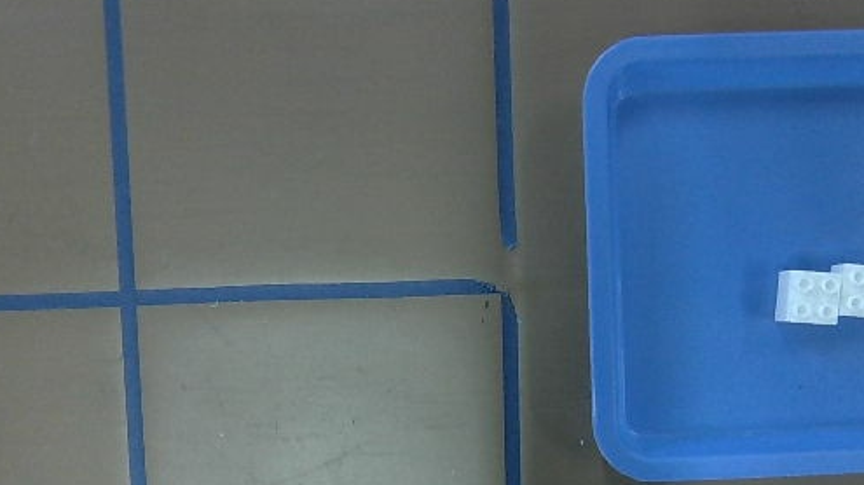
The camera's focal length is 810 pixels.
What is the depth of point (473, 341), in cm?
51.6
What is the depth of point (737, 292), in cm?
51.7
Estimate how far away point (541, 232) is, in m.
0.51
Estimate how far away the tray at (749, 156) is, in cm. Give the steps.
True span ≈ 26.4 cm
Opposite edges: (809, 34), (822, 473)
Span in pixels = sqrt((822 - 809)^2 + (473 - 34)^2) = 439 px
Depth = focal length * true span / span in pixels = 810 * 26.4 / 439 = 48.7 cm
